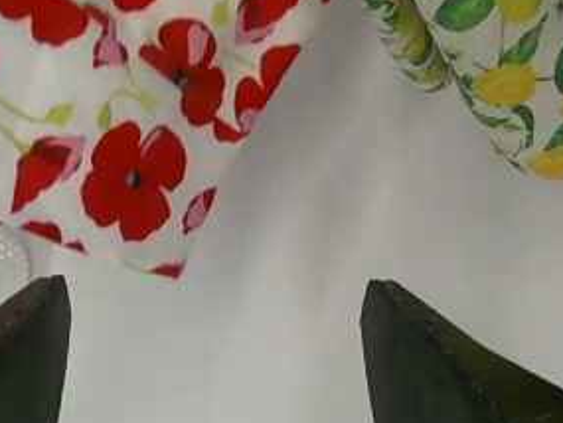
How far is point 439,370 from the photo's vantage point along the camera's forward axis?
0.107 metres

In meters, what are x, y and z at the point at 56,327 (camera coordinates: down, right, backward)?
(0.021, -0.042, -0.136)

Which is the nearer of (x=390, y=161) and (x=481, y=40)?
(x=481, y=40)

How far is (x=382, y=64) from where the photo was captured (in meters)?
0.711

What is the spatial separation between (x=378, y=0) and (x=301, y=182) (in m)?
0.401

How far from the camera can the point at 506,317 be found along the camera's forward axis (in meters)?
0.546

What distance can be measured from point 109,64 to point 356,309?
0.285m

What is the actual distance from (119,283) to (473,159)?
33.6 cm

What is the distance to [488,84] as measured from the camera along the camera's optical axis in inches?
11.13

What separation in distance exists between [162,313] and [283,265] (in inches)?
4.72

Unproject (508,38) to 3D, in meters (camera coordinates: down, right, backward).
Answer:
(-0.057, 0.074, -0.267)

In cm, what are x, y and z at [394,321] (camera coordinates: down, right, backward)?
(1.8, 1.9, -13.1)

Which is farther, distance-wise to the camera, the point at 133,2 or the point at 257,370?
the point at 257,370

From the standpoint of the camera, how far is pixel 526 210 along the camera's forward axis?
0.583 meters

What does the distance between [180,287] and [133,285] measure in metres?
0.054

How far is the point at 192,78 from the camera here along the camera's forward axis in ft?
1.420

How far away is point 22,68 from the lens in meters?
0.379

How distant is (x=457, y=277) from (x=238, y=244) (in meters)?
0.199

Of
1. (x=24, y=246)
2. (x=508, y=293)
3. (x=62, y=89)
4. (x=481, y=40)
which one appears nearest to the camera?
(x=481, y=40)

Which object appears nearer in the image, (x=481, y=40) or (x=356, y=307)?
(x=481, y=40)

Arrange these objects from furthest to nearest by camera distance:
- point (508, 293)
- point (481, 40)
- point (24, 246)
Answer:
point (24, 246), point (508, 293), point (481, 40)

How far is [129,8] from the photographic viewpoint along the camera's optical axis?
0.404m

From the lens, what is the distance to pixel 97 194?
42.2cm
